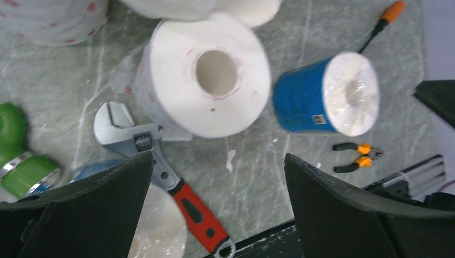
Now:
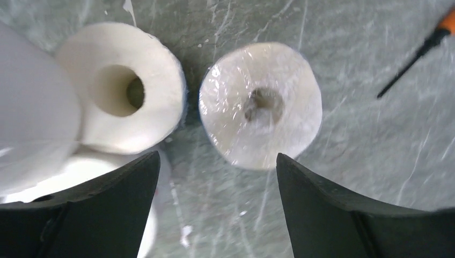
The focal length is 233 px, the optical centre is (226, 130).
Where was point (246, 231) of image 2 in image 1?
[277, 158]
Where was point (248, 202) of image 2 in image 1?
[278, 130]
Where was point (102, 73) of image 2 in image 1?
out of view
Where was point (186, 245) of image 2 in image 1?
[231, 169]
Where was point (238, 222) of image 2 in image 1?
[271, 149]
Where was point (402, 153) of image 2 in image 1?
hidden
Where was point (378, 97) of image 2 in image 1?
hidden
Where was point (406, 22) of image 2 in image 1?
[365, 12]
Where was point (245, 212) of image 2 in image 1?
[276, 139]
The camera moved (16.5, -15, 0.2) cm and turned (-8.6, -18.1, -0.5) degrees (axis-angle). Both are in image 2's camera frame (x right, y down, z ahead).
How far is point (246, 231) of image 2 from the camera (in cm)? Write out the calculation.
Same point in image 1: (277, 158)
Lens distortion: small
Without the rotation = (277, 158) rotated by (8.6, 18.1, 0.5) degrees = (362, 125)
Parallax in x = 362 - 246 = 116 px
Pixels from centre = 362 - 226 = 136 px
Depth = (focal length × move right - pixels from centre × move ahead) / parallax = (233 × 16.5 - 136 × 0.2) / 116 = (3844.5 - 27.2) / 116 = 3817.3 / 116 = 32.9 cm
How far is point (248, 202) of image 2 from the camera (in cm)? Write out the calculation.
Same point in image 1: (278, 130)
Lens distortion: small
Without the rotation = (278, 130) rotated by (8.6, 18.1, 0.5) degrees = (366, 93)
Parallax in x = 366 - 248 = 118 px
Pixels from centre = 366 - 226 = 140 px
Depth = (focal length × move right - pixels from centre × move ahead) / parallax = (233 × 16.5 - 140 × 0.2) / 118 = (3844.5 - 28) / 118 = 3816.5 / 118 = 32.3 cm
